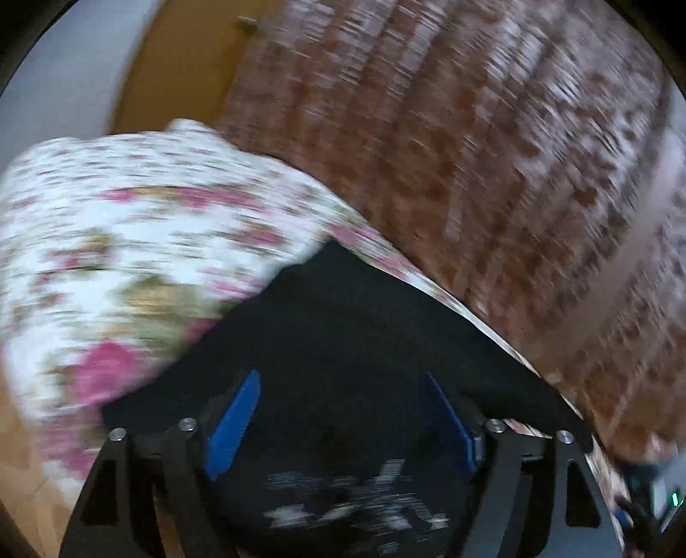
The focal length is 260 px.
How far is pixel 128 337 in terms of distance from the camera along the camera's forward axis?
13.5 cm

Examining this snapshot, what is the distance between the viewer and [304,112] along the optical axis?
47.3 cm

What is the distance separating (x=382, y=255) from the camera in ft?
1.613

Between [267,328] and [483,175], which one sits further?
[483,175]

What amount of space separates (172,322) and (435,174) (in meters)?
0.498

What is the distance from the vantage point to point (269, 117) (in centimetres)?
50.3

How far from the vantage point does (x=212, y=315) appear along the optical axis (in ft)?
0.657

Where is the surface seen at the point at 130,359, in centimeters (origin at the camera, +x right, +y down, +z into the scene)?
(-13.5, 3.8, 12.7)

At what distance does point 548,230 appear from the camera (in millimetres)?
416

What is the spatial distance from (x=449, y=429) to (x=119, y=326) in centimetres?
20.1

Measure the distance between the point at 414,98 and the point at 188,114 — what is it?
63.3cm

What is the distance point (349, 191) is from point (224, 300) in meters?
0.437

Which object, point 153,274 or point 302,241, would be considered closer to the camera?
point 153,274

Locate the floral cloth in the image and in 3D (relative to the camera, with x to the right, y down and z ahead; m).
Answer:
(129, 241), at (-0.201, -0.056, 0.187)

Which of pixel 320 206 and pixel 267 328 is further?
pixel 320 206

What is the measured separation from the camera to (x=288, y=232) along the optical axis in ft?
1.253

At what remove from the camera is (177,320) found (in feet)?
0.570

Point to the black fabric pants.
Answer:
[343,335]

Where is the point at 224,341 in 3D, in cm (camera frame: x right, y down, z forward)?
(-8.6, 3.0, 18.1)
